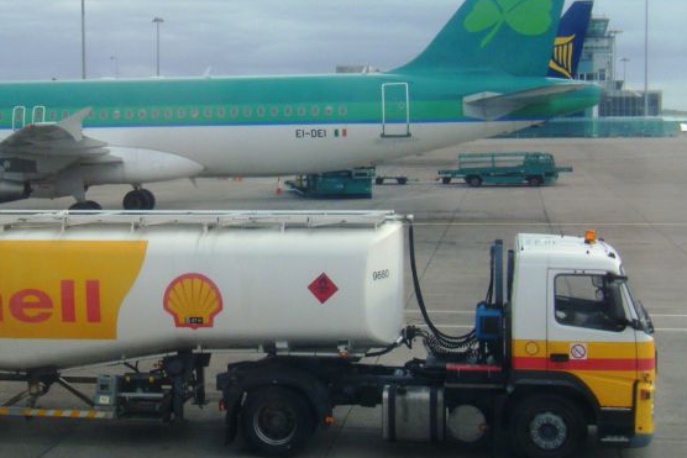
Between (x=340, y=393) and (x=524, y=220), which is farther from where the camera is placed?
(x=524, y=220)

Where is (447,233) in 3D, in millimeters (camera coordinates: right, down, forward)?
(2858, 117, 28642)

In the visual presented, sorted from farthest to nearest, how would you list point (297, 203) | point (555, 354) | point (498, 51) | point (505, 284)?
1. point (297, 203)
2. point (498, 51)
3. point (505, 284)
4. point (555, 354)

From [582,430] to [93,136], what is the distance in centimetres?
2304

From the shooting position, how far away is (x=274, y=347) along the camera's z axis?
35.7ft

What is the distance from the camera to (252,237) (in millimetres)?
10990

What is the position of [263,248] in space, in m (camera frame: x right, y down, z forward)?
(-0.85, 0.21, 10.82)

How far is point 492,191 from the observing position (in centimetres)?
4351

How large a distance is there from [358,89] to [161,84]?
20.4 ft

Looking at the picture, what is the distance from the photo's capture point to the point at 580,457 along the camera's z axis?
11020 millimetres

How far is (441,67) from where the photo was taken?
30.7 m

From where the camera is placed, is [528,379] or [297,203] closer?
[528,379]

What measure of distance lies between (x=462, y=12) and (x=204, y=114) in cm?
832

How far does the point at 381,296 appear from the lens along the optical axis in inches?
437

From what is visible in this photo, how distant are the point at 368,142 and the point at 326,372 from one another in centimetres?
1984

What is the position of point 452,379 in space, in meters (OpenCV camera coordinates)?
(1.14, 1.58, 11.05)

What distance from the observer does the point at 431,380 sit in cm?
1110

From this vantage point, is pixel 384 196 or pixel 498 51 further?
pixel 384 196

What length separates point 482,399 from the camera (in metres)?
10.9

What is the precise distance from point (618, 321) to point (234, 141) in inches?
840

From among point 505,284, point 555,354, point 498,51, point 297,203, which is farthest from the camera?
point 297,203

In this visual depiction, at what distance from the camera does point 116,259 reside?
1077 cm

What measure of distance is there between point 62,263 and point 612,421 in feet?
19.3
